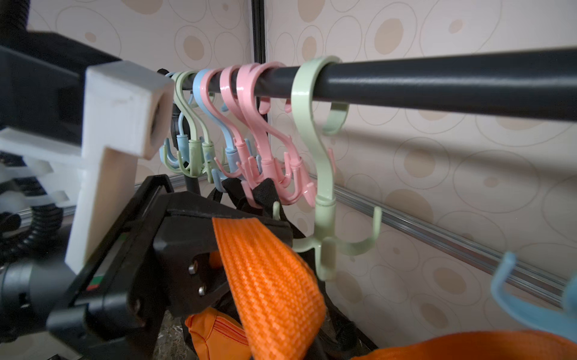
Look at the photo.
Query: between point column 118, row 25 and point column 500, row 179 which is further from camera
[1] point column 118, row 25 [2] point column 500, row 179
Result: [1] point column 118, row 25
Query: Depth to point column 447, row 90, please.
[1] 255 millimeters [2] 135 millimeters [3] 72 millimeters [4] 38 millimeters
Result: [3] 72 millimeters
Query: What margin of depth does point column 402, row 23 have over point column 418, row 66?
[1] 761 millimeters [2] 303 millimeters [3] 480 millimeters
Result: [2] 303 millimeters
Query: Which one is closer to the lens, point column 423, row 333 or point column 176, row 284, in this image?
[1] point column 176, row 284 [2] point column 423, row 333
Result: [1] point column 176, row 284
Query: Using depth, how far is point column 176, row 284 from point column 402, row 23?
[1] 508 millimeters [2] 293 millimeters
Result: [1] 508 millimeters
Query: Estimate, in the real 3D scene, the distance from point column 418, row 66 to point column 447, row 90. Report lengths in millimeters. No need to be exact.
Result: 14 millimeters
